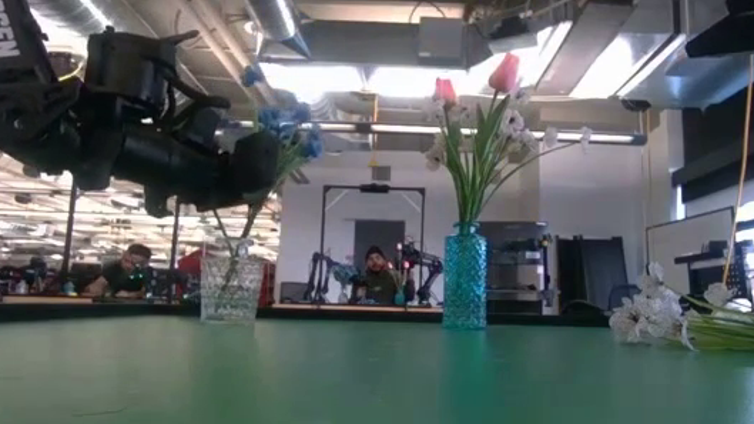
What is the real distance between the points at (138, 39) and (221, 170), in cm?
14.1
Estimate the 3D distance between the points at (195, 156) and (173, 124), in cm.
6.0
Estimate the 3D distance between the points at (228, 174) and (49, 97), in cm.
16.5
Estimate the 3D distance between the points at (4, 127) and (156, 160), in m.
0.11
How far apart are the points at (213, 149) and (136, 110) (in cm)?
8.3
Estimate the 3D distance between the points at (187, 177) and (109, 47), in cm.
13.0
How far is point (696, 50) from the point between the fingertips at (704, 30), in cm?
4.0
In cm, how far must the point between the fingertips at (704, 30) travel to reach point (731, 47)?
5.1
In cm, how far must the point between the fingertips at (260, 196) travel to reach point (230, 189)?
7.9
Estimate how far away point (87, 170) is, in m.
0.40
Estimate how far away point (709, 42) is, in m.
0.34
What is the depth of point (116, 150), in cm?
41.0
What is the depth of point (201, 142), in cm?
49.4
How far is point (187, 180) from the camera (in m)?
0.48
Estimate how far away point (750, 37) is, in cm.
33.9
